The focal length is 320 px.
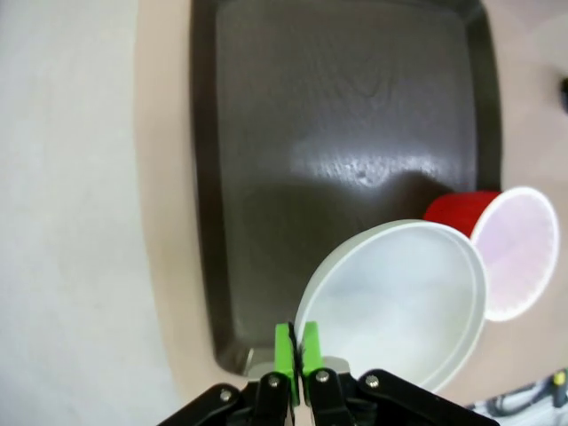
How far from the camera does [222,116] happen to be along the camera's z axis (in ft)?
0.886

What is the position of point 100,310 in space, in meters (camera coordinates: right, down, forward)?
(-0.210, 0.106, 0.319)

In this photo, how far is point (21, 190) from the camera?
0.283 m

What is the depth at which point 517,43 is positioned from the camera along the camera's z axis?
0.843 ft

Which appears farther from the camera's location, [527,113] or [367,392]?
[527,113]

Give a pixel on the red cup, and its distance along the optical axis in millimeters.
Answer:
(506, 248), 240 millimeters

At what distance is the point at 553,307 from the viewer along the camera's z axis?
32.0cm

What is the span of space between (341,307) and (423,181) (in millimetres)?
185

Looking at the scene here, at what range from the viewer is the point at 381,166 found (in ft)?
0.917

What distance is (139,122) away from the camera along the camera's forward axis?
26.9 centimetres

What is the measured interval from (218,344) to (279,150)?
7.53 inches

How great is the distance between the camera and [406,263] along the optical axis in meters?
0.147

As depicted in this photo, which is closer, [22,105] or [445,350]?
[445,350]

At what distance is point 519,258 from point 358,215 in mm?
153

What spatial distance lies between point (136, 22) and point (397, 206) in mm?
310

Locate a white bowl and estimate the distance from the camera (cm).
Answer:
[399,301], 15.5 cm

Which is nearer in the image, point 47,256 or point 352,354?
point 352,354

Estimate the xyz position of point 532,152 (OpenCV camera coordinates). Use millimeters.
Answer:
(280, -74, 281)

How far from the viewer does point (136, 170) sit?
11.01 inches
